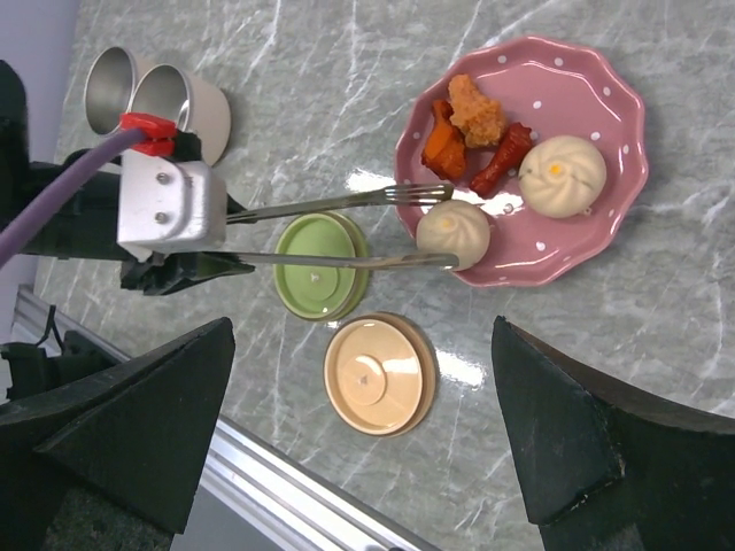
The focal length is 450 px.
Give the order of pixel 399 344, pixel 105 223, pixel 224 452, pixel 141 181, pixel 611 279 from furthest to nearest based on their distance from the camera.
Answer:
pixel 224 452 → pixel 399 344 → pixel 611 279 → pixel 105 223 → pixel 141 181

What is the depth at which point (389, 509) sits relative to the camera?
418mm

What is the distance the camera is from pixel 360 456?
436 mm

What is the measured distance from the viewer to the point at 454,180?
386mm

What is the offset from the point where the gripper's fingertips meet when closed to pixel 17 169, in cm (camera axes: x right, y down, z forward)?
(-16.6, -6.8, 6.4)

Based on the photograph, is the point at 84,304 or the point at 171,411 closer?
the point at 171,411

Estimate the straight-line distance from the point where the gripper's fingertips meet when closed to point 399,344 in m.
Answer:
0.262

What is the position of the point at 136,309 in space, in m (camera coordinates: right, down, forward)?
(-0.339, 0.051, 0.634)

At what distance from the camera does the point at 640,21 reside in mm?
327

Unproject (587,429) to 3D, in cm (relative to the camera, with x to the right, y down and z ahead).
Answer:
(3.8, 2.8, 8.0)

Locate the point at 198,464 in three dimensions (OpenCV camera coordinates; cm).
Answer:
(-4.8, 5.1, 12.0)

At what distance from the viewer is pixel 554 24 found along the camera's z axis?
35.8 cm

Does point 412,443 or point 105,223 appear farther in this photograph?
point 412,443

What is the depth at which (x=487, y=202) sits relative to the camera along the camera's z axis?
0.370 metres

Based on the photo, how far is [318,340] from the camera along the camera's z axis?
467 mm

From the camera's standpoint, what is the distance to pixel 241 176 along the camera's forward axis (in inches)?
20.95

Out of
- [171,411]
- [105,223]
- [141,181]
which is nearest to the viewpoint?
[171,411]

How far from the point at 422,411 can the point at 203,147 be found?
1.232ft

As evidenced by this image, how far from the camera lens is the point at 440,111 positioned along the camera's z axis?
0.375 metres

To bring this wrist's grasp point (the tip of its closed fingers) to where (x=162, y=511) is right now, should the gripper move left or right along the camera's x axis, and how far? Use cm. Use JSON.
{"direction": "left", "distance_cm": 4.3}

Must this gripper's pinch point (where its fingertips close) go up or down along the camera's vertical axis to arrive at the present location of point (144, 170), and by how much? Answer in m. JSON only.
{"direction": "up", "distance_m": 0.069}

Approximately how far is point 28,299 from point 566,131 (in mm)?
903

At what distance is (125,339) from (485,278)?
53.7 cm

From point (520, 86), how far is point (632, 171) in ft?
0.366

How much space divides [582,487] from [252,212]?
332 millimetres

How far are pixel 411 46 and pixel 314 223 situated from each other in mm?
193

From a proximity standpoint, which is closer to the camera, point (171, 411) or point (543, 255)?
point (171, 411)
